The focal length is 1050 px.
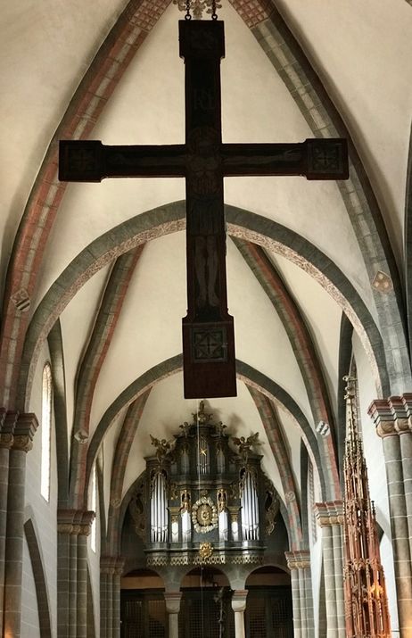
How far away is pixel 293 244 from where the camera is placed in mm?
17312

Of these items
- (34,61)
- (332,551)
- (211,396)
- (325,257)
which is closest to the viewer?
(211,396)

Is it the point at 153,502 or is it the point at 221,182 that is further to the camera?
the point at 153,502

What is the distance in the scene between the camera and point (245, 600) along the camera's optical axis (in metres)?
28.7

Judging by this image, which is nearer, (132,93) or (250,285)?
(132,93)

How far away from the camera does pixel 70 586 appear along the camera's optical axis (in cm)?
2083

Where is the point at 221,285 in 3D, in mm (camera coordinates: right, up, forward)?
(119, 251, 7977)

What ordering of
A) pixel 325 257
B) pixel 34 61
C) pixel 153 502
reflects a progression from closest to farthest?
pixel 34 61, pixel 325 257, pixel 153 502

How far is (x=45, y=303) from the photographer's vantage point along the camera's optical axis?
1667cm

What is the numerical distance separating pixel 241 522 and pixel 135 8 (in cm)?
1704

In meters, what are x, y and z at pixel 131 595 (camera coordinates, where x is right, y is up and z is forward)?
(-2.12, -7.88, 29.84)

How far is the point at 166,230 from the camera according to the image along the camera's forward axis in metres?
18.0

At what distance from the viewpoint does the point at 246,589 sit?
29438 millimetres

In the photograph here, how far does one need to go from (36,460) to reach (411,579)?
7.45m

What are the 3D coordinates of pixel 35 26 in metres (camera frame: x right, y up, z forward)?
(-2.26, 3.87, 13.85)

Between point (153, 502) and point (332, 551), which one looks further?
point (153, 502)

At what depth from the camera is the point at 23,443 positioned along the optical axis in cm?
1573

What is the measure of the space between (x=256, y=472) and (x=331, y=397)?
8.23 meters

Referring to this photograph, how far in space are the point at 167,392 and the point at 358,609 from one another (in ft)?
47.8

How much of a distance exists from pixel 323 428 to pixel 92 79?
927 cm

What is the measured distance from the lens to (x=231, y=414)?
28719 millimetres

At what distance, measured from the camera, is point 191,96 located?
8.55m

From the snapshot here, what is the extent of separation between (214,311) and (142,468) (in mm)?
21895
